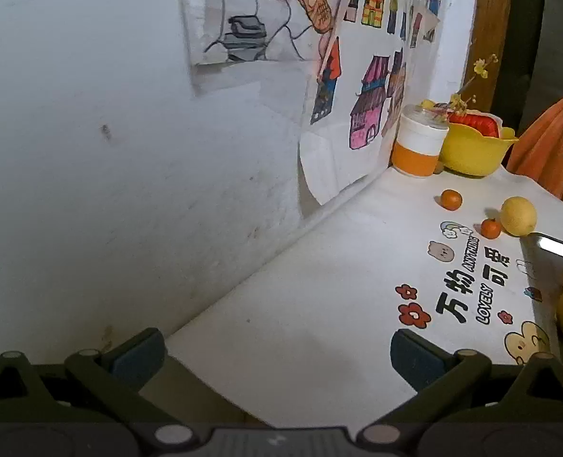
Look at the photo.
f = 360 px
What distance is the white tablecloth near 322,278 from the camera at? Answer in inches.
12.1 in.
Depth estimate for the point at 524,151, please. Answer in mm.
811 mm.
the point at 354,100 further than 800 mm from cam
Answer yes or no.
No.
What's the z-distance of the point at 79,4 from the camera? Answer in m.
0.102 m.
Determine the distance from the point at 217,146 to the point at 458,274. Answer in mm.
274 mm.
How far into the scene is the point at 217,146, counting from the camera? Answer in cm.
21.2 cm.
